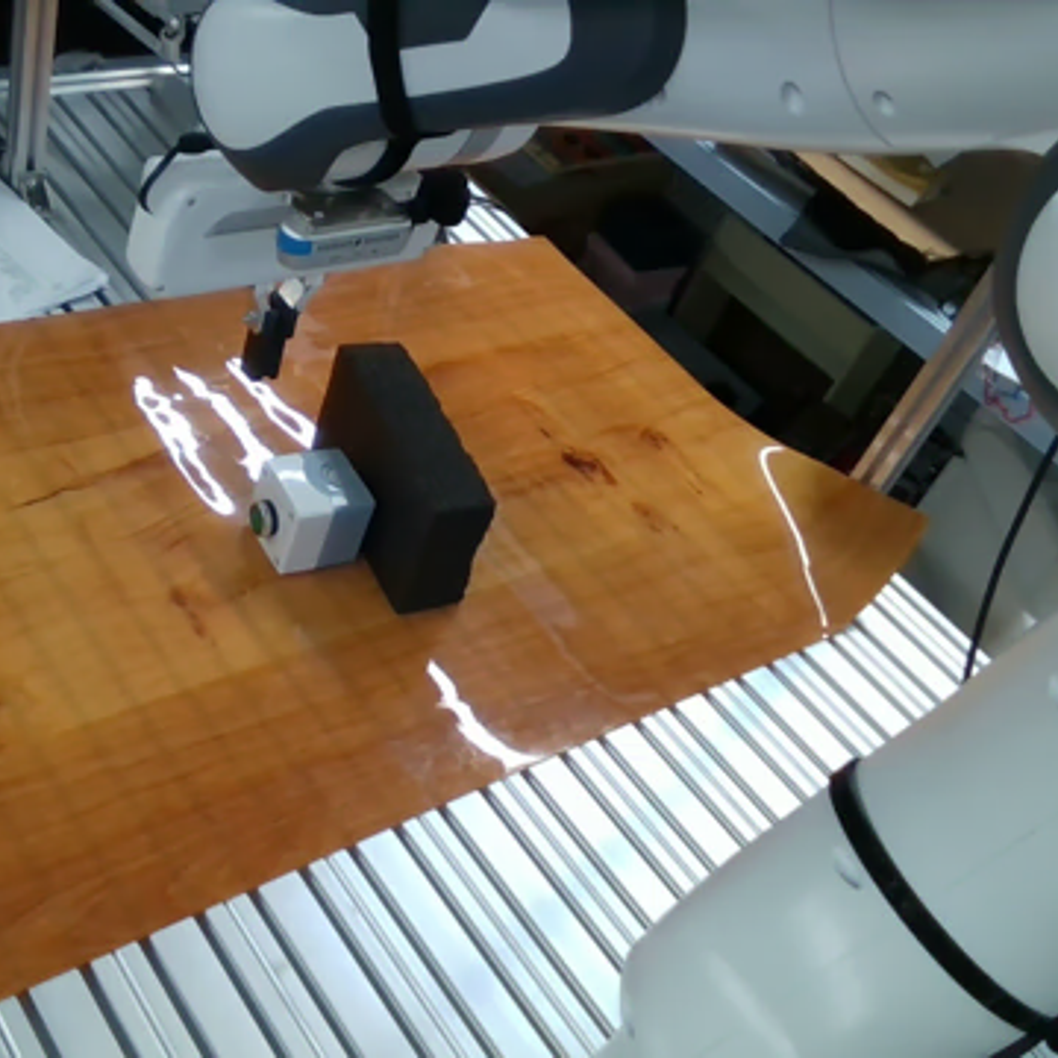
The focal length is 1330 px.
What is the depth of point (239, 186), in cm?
73.5
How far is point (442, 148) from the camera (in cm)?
62.7
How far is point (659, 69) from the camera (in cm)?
45.5
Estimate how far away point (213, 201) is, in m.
0.730
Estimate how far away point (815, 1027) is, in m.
0.474
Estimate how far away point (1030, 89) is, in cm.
39.1
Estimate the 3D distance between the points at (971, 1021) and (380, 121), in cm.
40.0
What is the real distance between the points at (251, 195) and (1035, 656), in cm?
47.4
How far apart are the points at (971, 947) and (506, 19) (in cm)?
36.2
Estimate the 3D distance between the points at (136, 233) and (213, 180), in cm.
5.7
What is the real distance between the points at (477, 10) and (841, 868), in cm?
33.9
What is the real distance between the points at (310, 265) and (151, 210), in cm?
11.4
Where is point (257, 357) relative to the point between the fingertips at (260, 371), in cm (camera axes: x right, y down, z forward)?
0.0, -0.7, -2.3
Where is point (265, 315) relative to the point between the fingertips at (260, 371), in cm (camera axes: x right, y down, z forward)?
0.7, -2.9, -4.7
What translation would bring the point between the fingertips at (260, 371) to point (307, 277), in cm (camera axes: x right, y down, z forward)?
3.3, -5.2, -5.4
